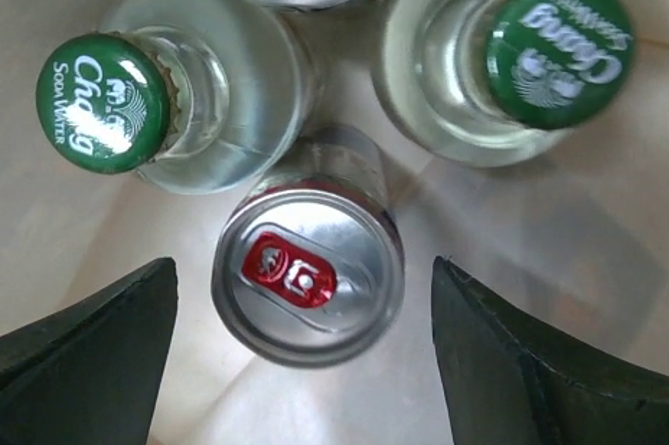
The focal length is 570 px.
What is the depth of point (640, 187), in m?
0.128
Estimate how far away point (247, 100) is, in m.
0.145
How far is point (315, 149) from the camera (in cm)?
18.5
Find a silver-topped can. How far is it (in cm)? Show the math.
Location: (307, 258)
Endpoints: (214, 273), (395, 230)
Span in the image = sqrt((395 - 214)**2 + (273 - 230)**2) = 186 px
True span ~ 5.0 cm
Distance from the camera = focal length * true span / span in the image = 570 * 5.0 / 186 = 15.3 cm
